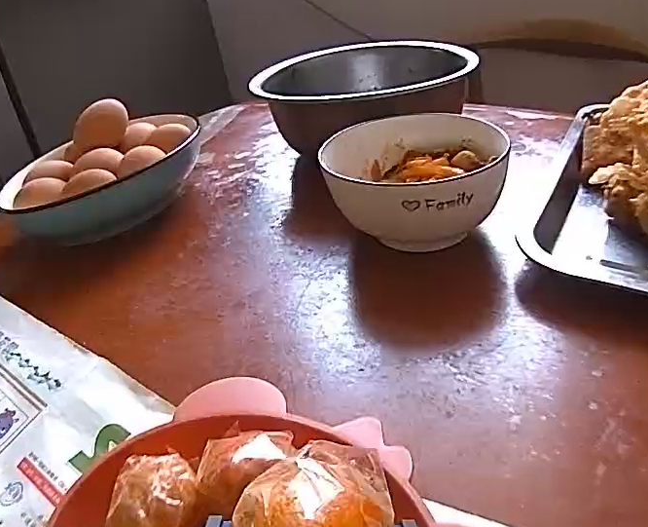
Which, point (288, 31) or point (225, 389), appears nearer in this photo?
point (225, 389)

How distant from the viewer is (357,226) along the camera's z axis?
36.1cm

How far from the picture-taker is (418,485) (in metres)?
0.218

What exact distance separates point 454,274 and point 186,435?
0.587ft

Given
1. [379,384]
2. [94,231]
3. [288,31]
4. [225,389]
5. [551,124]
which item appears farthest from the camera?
[288,31]

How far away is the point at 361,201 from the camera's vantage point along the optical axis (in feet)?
1.081

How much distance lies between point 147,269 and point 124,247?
0.051 metres

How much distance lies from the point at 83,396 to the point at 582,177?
0.359 meters

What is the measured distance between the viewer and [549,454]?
0.219 meters

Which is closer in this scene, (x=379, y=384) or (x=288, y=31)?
(x=379, y=384)

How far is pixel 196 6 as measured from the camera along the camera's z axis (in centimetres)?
116.3

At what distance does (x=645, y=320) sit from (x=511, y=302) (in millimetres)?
73

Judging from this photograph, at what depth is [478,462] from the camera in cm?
22.3

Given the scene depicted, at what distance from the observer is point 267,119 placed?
63.4 cm

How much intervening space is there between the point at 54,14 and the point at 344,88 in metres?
0.586

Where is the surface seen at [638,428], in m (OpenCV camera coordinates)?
(0.134, 0.063, 0.221)

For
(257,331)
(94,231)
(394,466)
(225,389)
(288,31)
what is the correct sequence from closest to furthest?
(394,466) → (225,389) → (257,331) → (94,231) → (288,31)

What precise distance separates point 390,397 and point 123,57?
0.944m

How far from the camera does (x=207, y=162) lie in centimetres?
55.6

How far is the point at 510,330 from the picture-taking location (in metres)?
0.286

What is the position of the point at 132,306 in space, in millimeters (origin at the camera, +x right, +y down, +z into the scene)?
(-120, 24, 364)

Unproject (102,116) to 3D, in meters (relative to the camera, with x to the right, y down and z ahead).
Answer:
(-0.188, -0.134, 0.486)

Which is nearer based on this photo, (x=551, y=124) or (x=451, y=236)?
(x=451, y=236)
